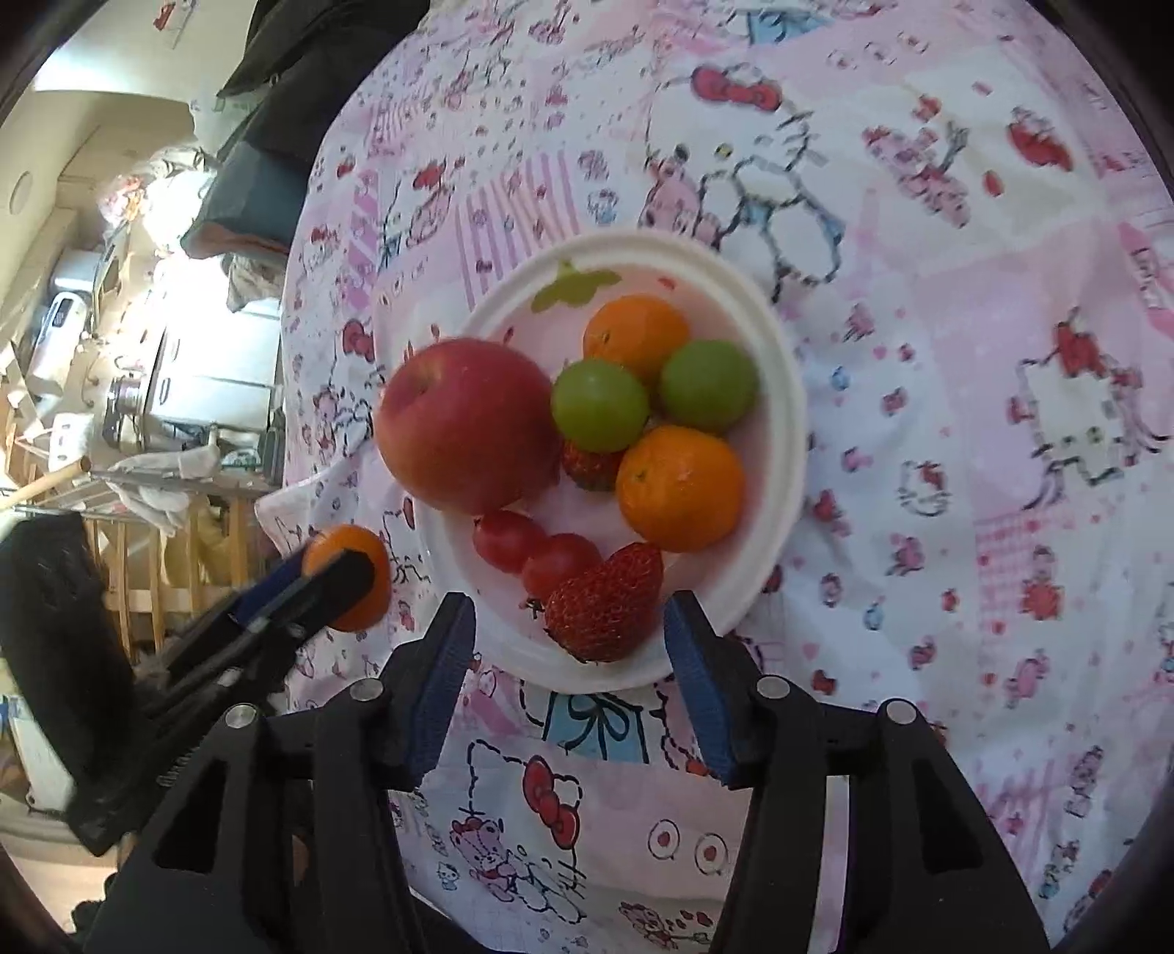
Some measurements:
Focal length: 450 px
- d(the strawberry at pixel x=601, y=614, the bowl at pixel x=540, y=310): 6.0 in
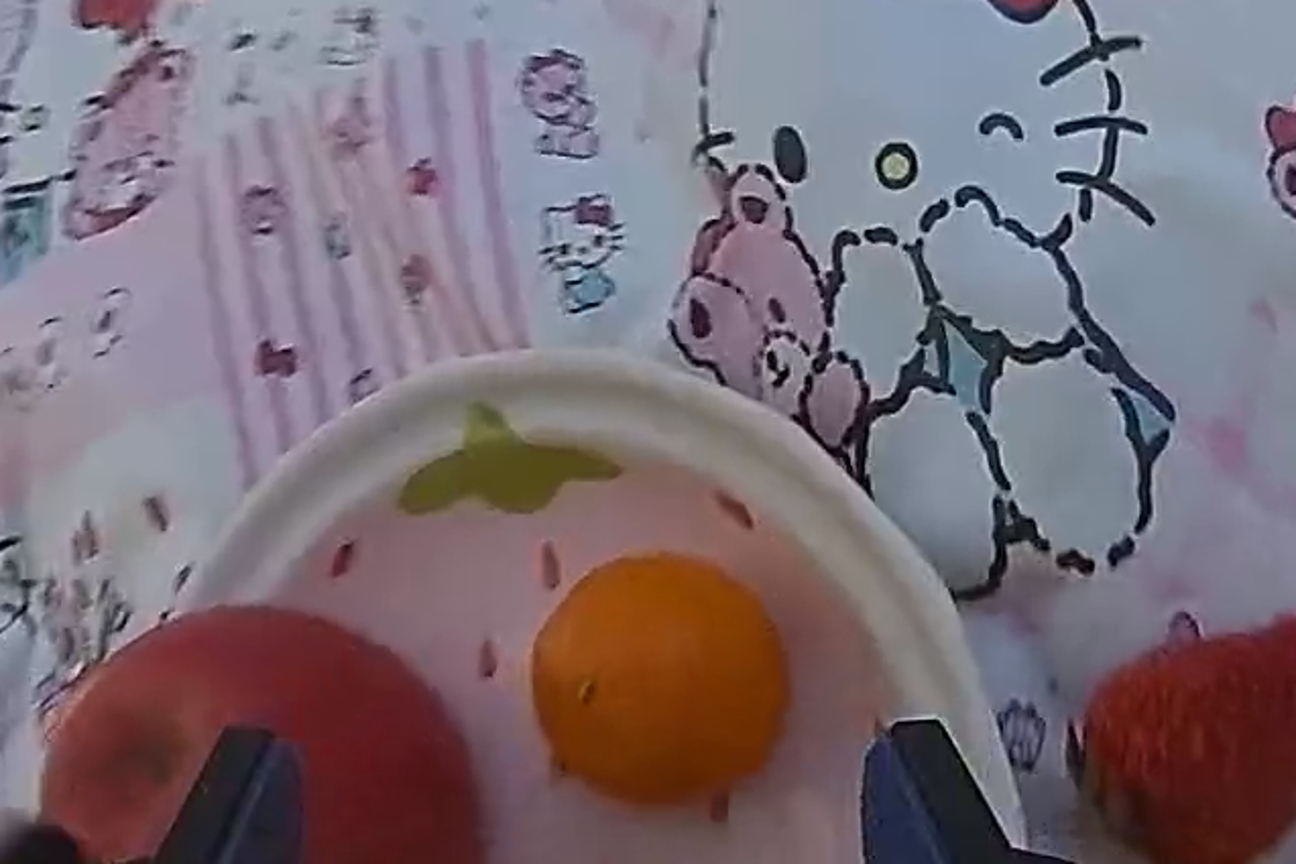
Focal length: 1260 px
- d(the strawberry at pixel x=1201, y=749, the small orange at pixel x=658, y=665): 3.4 in
